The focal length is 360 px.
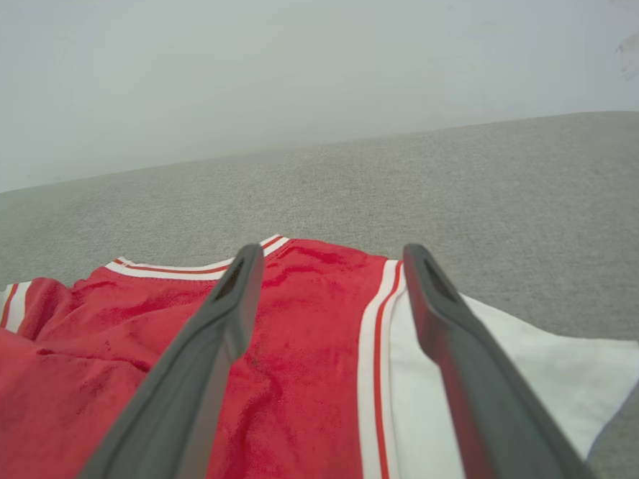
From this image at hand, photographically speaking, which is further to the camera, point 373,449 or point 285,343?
point 285,343

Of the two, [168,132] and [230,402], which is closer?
[230,402]

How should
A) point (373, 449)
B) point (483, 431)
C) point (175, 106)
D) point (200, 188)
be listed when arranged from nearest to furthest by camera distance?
point (483, 431) → point (373, 449) → point (200, 188) → point (175, 106)

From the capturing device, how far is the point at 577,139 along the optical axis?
1.102 feet

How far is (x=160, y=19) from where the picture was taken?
52.0 centimetres

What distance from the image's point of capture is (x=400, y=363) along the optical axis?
0.19 m

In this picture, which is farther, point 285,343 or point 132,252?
point 132,252

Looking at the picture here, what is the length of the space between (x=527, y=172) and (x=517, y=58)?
0.31 metres

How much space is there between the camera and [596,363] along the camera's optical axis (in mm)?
170

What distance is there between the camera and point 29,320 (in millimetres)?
238

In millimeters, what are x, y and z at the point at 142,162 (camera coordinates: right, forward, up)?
(-348, 692, 152)

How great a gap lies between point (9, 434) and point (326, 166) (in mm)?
314

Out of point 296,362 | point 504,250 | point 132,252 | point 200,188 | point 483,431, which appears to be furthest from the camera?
point 200,188

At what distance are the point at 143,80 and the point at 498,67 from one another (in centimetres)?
57.0

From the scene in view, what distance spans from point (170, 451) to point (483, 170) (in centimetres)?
32.6

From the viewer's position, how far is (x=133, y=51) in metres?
0.56

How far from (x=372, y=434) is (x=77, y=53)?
70.7 centimetres

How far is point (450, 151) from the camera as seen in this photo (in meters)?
0.36

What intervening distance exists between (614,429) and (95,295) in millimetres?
330

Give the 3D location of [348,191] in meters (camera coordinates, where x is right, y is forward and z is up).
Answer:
(0.027, 0.324, 0.045)

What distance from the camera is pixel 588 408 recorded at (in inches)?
6.38

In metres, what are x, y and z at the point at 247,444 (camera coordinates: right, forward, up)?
(-0.034, 0.167, -0.097)

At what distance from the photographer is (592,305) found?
199 mm
